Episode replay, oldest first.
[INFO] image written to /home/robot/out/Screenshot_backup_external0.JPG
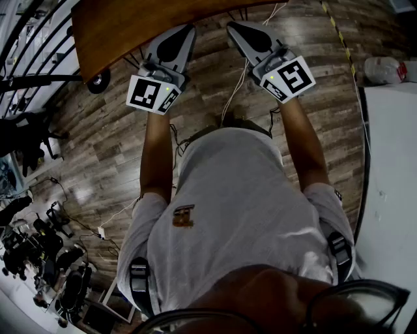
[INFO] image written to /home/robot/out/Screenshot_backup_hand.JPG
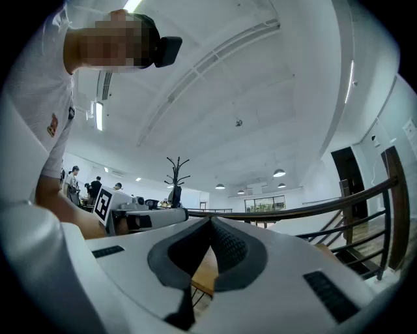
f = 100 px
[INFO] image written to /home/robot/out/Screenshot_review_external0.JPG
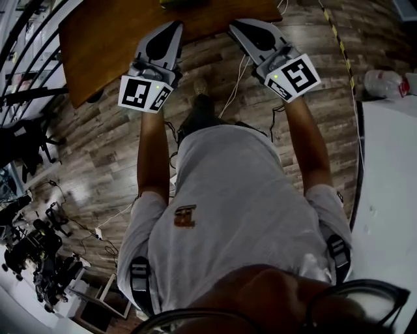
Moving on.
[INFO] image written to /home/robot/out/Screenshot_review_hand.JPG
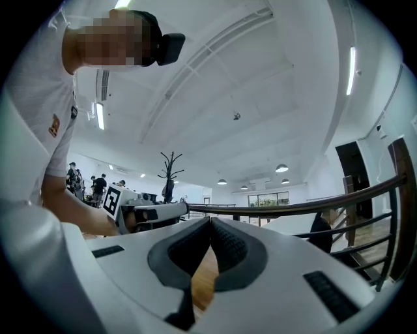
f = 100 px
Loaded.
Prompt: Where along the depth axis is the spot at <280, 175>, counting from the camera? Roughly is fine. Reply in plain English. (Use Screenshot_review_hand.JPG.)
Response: Looks like 6.7m.

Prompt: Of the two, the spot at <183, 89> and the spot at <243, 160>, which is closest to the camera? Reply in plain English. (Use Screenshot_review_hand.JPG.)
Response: The spot at <183, 89>, by the look of it.

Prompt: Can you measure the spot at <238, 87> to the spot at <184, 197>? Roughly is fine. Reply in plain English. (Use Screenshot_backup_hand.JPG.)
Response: ~7.9m

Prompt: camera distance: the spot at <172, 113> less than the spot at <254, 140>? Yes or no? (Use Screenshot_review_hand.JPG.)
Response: Yes.

